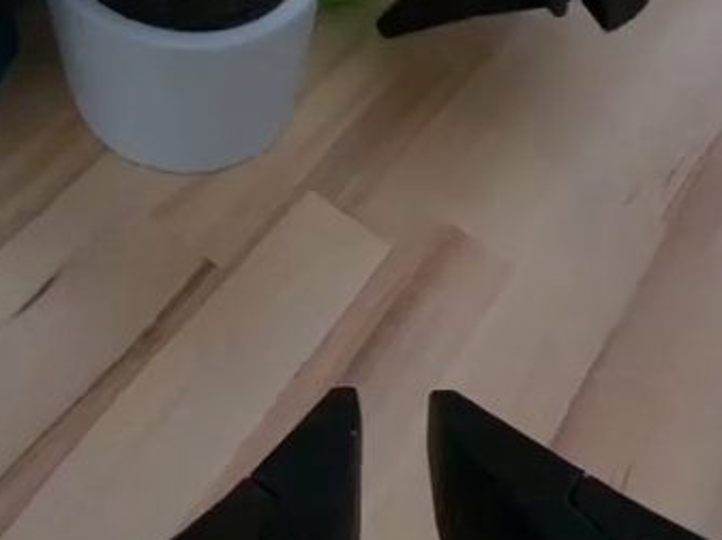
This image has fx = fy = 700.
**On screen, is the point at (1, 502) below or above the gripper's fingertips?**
below

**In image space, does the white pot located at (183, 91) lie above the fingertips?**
yes

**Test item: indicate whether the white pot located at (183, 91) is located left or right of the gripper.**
left

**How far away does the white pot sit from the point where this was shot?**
0.228 m

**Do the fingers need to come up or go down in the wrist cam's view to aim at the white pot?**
up

